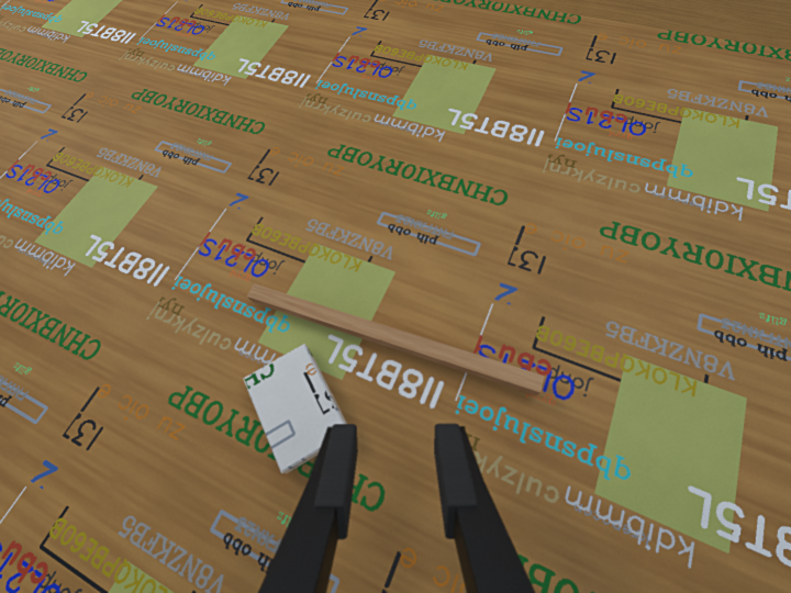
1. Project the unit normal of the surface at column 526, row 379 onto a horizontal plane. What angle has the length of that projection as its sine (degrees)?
0
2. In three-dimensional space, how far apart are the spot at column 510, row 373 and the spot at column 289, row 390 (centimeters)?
11
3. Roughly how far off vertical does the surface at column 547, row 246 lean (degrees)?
90
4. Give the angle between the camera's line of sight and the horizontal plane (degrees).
65
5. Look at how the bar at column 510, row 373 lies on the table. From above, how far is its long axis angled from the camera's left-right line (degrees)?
20
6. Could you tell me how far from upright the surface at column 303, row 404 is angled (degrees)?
90
